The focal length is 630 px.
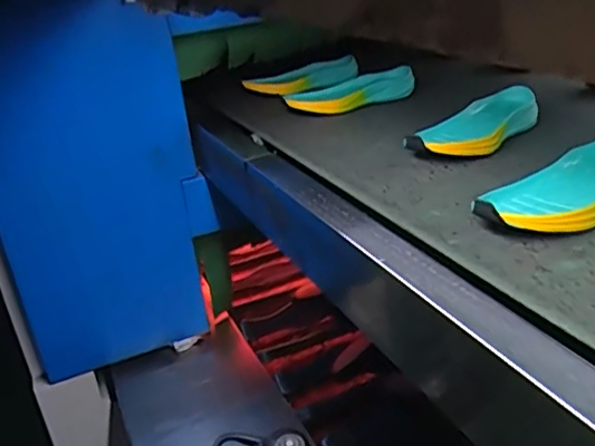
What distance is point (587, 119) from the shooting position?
0.88 m

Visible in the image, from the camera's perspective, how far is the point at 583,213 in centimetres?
54.0

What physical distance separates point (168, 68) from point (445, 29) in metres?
0.84

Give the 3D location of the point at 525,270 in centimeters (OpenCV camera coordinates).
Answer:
(18.1, 3.8, 49.5)

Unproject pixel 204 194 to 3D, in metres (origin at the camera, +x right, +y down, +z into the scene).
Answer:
(-0.163, -0.050, 1.119)

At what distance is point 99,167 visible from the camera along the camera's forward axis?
123.9cm

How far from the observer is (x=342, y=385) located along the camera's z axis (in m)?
1.12

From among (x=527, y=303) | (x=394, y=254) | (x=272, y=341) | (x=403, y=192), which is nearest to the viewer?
(x=527, y=303)

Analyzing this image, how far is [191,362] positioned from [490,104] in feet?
2.26

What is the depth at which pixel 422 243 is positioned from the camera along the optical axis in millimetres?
554

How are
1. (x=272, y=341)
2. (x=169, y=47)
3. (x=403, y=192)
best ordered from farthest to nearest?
(x=272, y=341) > (x=169, y=47) > (x=403, y=192)

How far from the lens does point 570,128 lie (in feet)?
2.77

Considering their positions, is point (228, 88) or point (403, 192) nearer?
point (403, 192)

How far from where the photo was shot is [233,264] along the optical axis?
1.54 metres

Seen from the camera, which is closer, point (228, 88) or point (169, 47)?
point (169, 47)

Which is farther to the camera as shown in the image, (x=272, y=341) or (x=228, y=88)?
(x=272, y=341)

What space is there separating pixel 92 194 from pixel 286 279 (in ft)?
1.58

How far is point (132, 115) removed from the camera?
1107 mm

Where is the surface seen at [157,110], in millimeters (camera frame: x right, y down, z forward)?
(-243, -196, 1112)

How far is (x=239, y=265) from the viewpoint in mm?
1544

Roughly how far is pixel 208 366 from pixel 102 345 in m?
0.72

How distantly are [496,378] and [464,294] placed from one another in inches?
9.67

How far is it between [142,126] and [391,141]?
52.6cm
